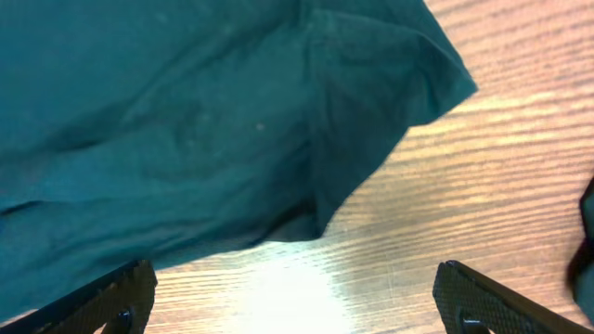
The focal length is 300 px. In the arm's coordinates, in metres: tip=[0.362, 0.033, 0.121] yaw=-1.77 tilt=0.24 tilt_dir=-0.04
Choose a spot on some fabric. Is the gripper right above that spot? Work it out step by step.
Fabric: at (205, 115)
Where the gripper would land: (302, 179)
Gap right in the picture ≈ -0.071 m
Gap up in the picture ≈ 0.047 m
Picture right, in the arm's axes = (cos(yaw), sin(yaw)) = (cos(-1.77), sin(-1.77)) = (-0.198, -0.980)
Picture up, in the arm's axes = (-sin(yaw), cos(yaw)) = (0.980, -0.198)
Move = gap right · picture right + gap up · picture up = -0.071 · (-0.198, -0.980) + 0.047 · (0.980, -0.198) = (0.060, 0.060) m
Goal = tip + move = (0.362, 0.033) + (0.060, 0.060) = (0.422, 0.093) m
Length of the move = √(0.060² + 0.060²) = 0.085 m
Lined up (within 0.02 m)? 0.085 ≥ 0.02, so no
